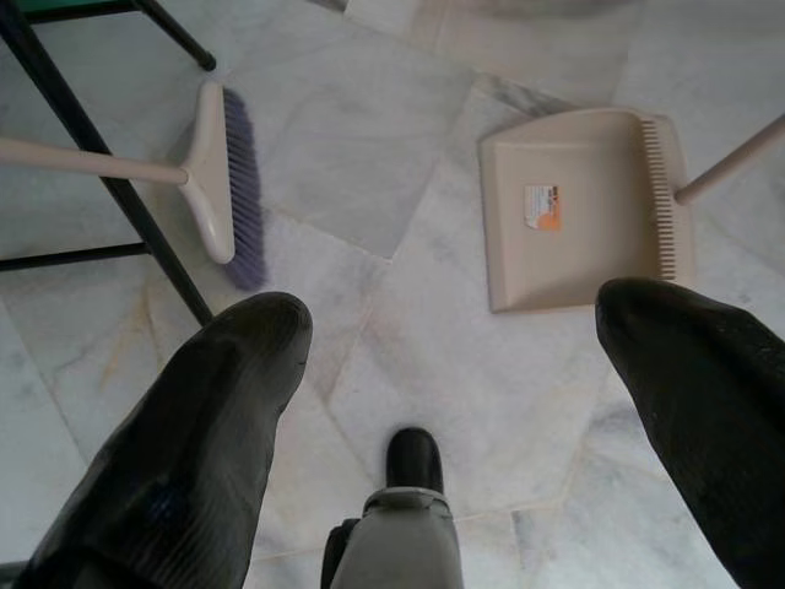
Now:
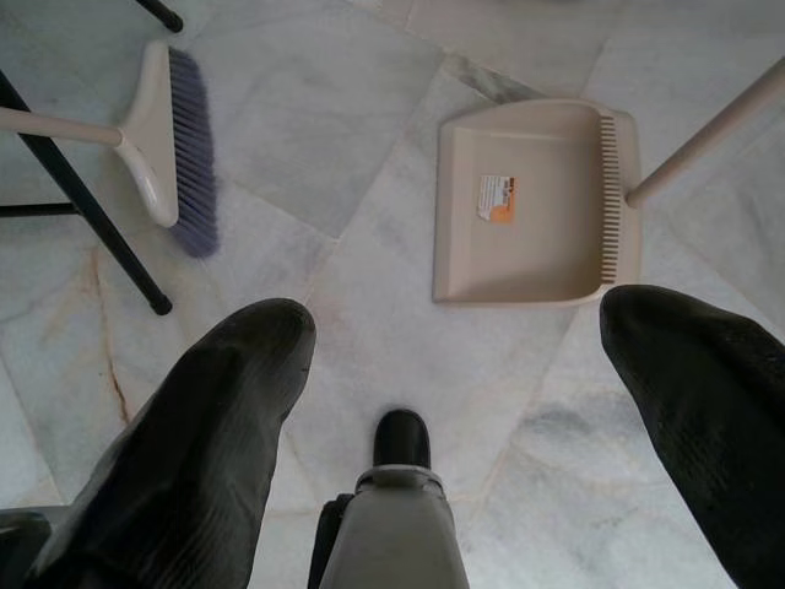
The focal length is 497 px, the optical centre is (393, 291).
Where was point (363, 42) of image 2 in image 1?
[395, 67]
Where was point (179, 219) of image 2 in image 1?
[235, 254]
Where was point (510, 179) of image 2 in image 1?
[554, 188]
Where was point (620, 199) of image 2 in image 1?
[670, 199]
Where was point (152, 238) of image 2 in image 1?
[204, 274]
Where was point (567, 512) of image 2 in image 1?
[646, 509]
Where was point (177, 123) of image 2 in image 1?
[230, 160]
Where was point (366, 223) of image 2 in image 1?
[416, 242]
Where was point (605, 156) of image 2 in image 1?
[651, 158]
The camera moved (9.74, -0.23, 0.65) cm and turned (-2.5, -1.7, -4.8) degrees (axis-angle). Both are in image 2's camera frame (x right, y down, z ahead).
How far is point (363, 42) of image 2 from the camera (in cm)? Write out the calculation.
In image 1: (395, 67)
Lens distortion: small
Without the rotation = (395, 67) rotated by (2.5, 1.7, 4.8) degrees = (430, 42)
Parallax in x = 430 − 363 = 67 px
Pixels from centre = 430 − 393 = 37 px
Depth = (focal length × move right − pixels from centre × move ahead) ÷ parallax = (497 × 9.74 − 37 × 0.65) ÷ 67 = (4840.78 − 24.05) ÷ 67 = 4816.73 ÷ 67 = 71.9 cm
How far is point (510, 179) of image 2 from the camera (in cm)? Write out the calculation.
In image 1: (554, 188)
Lens distortion: small
Without the rotation = (554, 188) rotated by (2.5, 1.7, 4.8) degrees = (581, 179)
Parallax in x = 581 − 510 = 71 px
Pixels from centre = 581 − 393 = 188 px
Depth = (focal length × move right − pixels from centre × move ahead) ÷ parallax = (497 × 9.74 − 188 × 0.65) ÷ 71 = (4840.78 − 122.2) ÷ 71 = 4718.58 ÷ 71 = 66.5 cm
